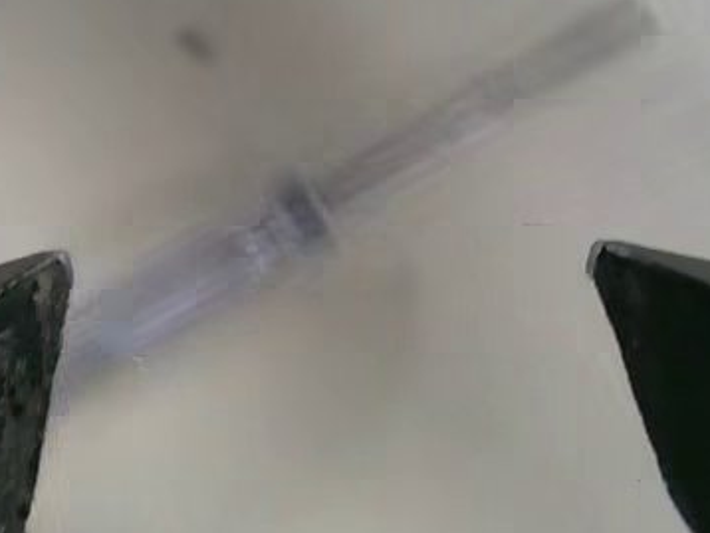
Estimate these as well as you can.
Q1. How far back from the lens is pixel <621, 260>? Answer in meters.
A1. 0.099 m

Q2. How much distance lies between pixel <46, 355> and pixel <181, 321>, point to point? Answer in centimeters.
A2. 4.4 cm

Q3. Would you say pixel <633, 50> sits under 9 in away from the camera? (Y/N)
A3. Y

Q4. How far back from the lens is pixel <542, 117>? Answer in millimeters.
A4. 132 mm

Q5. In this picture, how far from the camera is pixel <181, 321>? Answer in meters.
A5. 0.133 m

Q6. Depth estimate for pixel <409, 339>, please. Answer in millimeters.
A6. 131 mm

